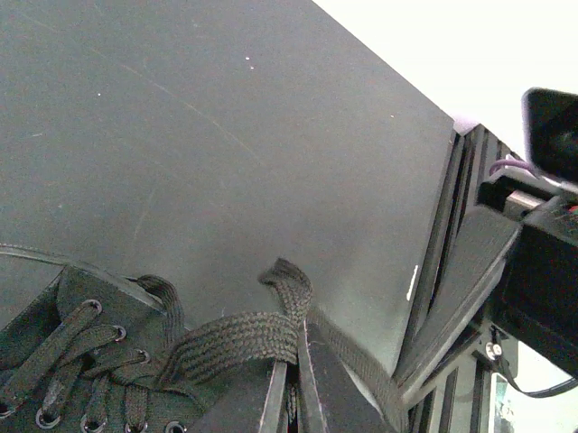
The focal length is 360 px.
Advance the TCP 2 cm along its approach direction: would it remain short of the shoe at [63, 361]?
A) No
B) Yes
B

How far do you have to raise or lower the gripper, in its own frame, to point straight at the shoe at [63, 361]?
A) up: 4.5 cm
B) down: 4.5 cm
B

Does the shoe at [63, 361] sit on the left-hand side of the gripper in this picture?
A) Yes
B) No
A

